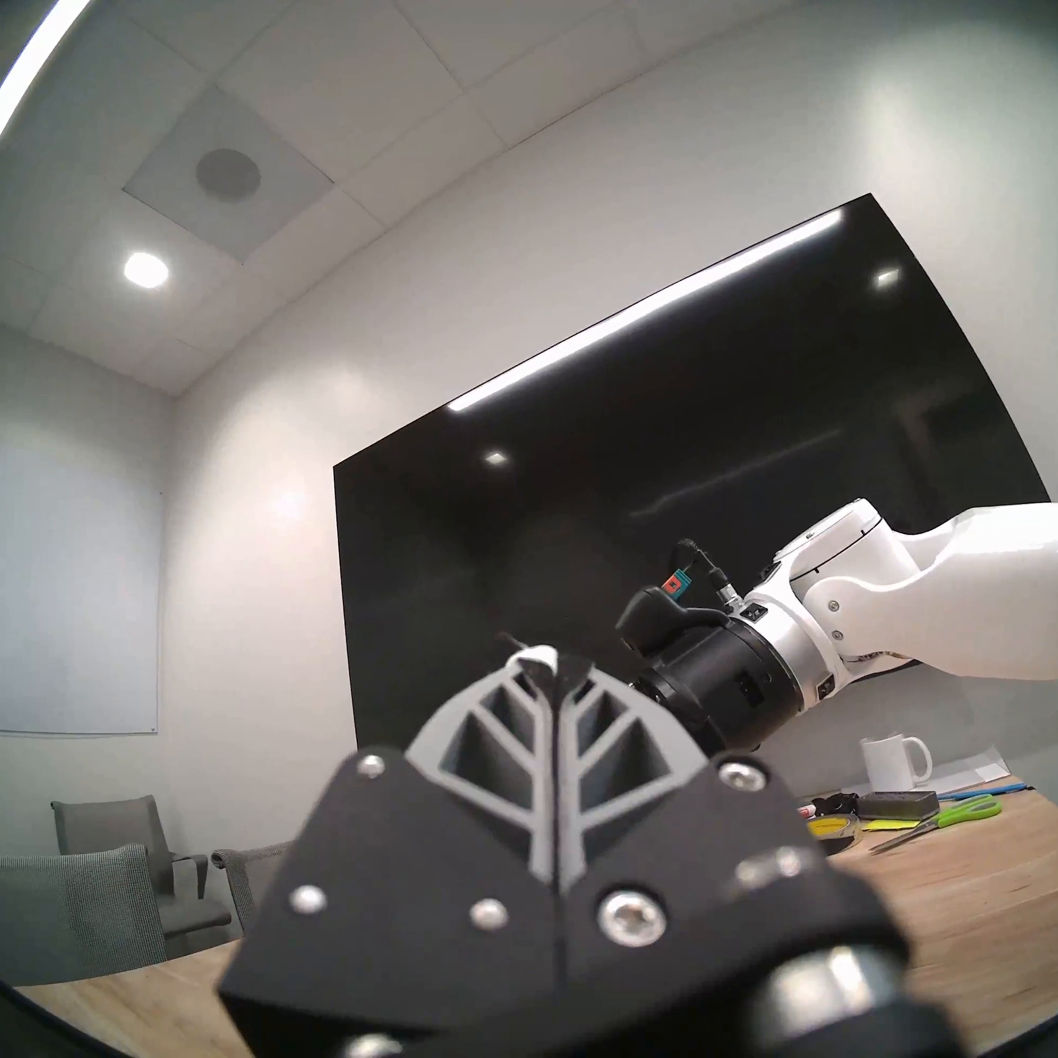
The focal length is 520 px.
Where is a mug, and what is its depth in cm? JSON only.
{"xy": [884, 754], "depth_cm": 82.3}
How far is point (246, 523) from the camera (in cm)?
203.2
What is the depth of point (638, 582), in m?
1.085
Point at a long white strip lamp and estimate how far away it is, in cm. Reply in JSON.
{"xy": [752, 255], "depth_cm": 112.3}
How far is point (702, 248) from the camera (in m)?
1.329
